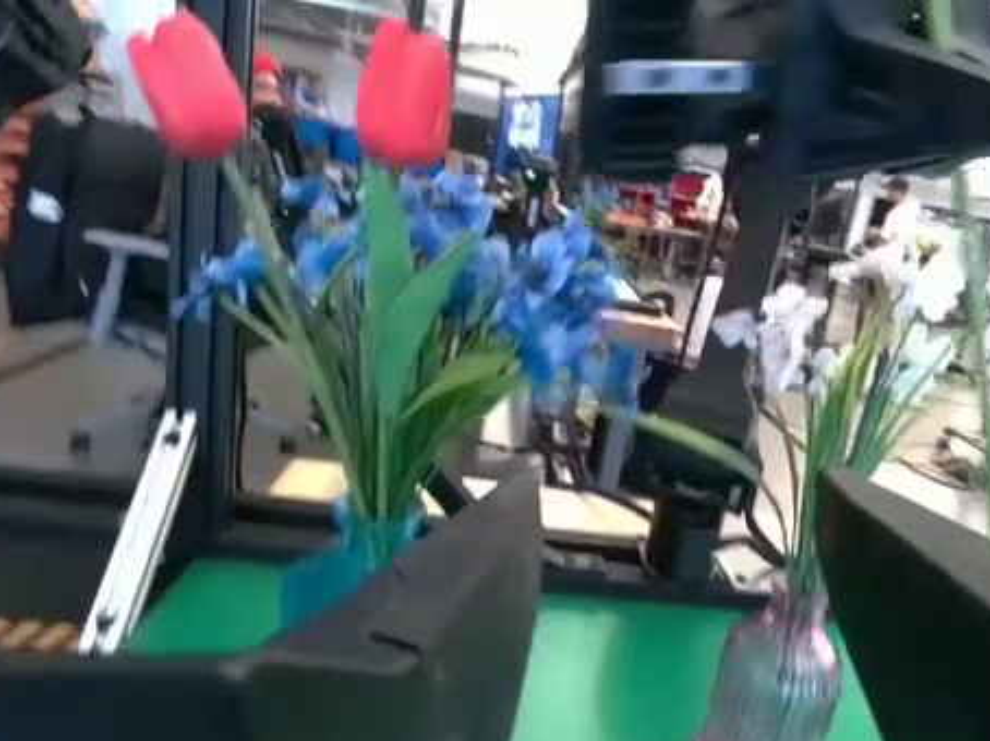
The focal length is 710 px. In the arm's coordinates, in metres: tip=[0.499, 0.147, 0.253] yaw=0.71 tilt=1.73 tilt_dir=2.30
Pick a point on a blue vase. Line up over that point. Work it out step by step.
Blue vase: at (323, 578)
Where the gripper would land: below the image
Gap right in the image ≈ -0.124 m
Gap up in the image ≈ 0.213 m
Image right, in the arm's axes = (cos(yaw), sin(yaw)) = (cos(0.71), sin(0.71)) = (0.758, 0.652)
Image up, in the arm's axes = (-sin(yaw), cos(yaw)) = (-0.652, 0.758)
Move = gap right · image right + gap up · image up = -0.124 · (0.758, 0.652) + 0.213 · (-0.652, 0.758) = (-0.233, 0.081) m
New position = tip + move = (0.499, 0.147) + (-0.233, 0.081) = (0.266, 0.228) m
Length of the move = √((-0.233)² + 0.081²) = 0.247 m
Lined up before the move (within 0.02 m)? 0.247 ≥ 0.02, so no
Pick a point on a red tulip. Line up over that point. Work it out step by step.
Red tulip: at (406, 79)
Where the gripper would land: below the image
Gap right in the image ≈ -0.087 m
Gap up in the image ≈ 0.139 m
Image right, in the arm's axes = (cos(yaw), sin(yaw)) = (cos(0.71), sin(0.71)) = (0.758, 0.652)
Image up, in the arm's axes = (-sin(yaw), cos(yaw)) = (-0.652, 0.758)
Move = gap right · image right + gap up · image up = -0.087 · (0.758, 0.652) + 0.139 · (-0.652, 0.758) = (-0.157, 0.049) m
New position = tip + move = (0.499, 0.147) + (-0.157, 0.049) = (0.342, 0.196) m
Length of the move = √((-0.157)² + 0.049²) = 0.164 m
Lined up before the move (within 0.02 m)? 0.164 ≥ 0.02, so no
